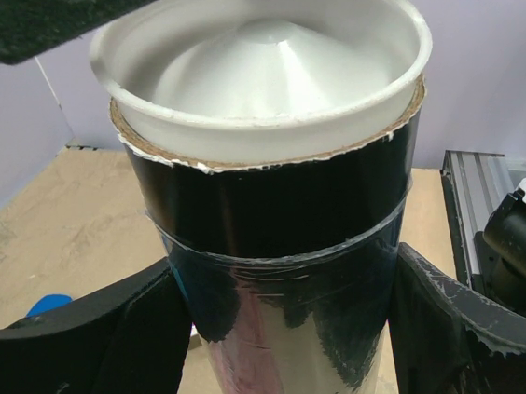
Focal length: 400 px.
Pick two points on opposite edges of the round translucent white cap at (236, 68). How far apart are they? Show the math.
Physical size ≈ 5.9 cm
Opposite edges: (93, 68), (422, 68)
Apparent size = 422 - 93 = 329 px
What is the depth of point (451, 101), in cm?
64.9
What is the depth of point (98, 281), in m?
0.520
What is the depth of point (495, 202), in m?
0.613
